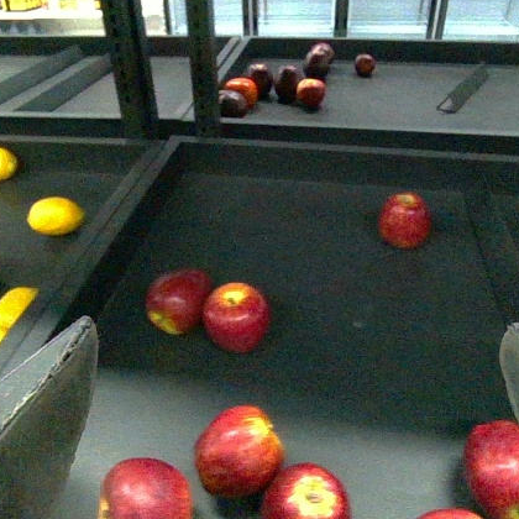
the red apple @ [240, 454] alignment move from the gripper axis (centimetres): 2.5 left and 32.6 down
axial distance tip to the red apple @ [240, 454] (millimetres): 204
